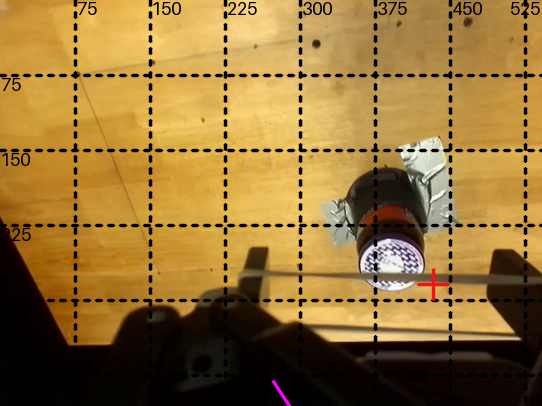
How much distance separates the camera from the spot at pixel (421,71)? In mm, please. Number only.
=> 460
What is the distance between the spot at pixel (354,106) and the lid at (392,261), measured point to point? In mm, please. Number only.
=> 195
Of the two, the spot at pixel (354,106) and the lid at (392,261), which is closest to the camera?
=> lid at (392,261)
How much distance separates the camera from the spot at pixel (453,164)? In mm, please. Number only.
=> 497
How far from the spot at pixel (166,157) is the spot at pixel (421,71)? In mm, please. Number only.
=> 346
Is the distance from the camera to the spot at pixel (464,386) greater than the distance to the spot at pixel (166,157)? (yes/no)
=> no
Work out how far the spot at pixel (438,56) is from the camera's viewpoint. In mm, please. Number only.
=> 448
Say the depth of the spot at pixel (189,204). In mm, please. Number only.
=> 608
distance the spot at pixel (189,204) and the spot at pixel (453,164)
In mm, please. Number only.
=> 363
